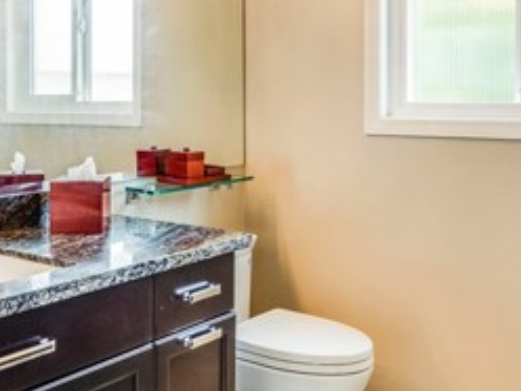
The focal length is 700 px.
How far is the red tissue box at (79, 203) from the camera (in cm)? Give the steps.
Opposite edges: (48, 206), (109, 206)
Actual size ≈ 17.8 cm
Apparent size = 109 - 48 = 61 px
Distance = focal length × actual size / apparent size = 700 × 17.8 / 61 = 204.3 cm
